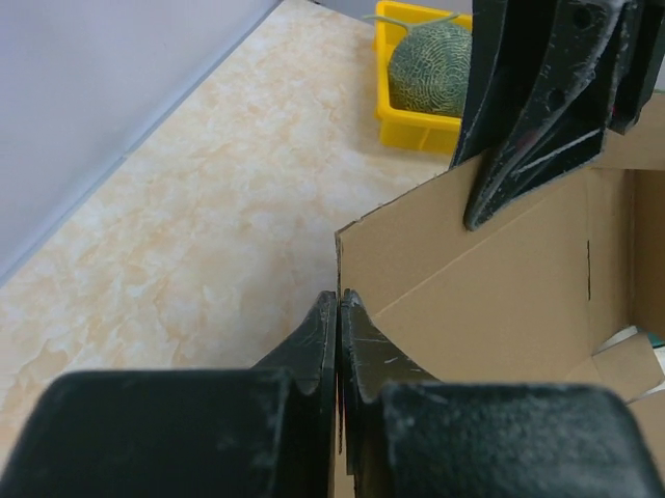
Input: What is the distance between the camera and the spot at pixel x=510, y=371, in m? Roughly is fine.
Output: 0.27
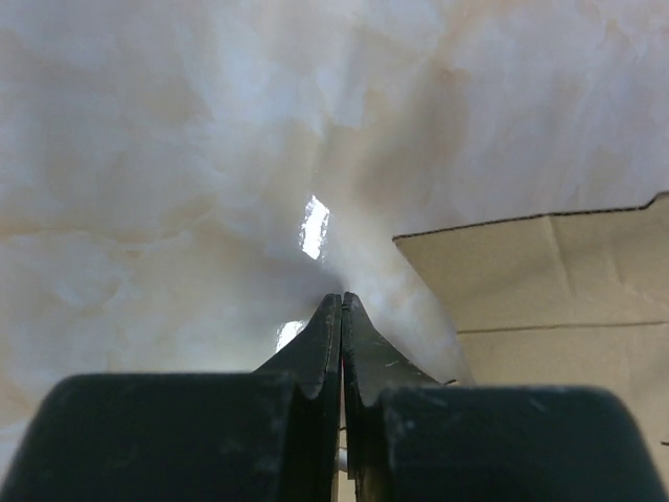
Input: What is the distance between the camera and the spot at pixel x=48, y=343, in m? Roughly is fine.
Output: 0.12
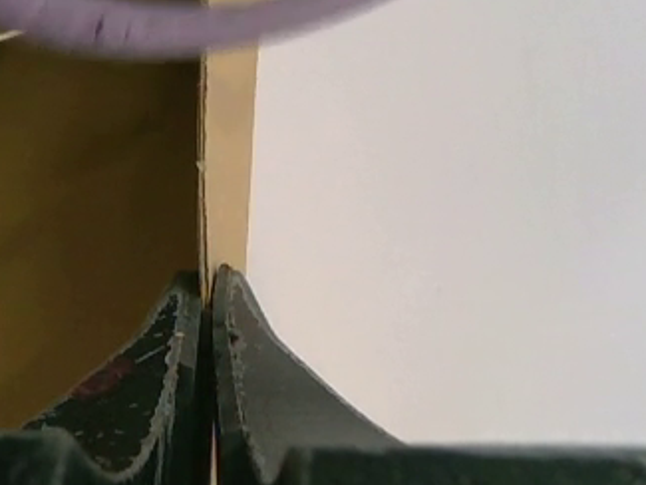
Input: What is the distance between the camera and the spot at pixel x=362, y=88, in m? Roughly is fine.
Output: 0.55
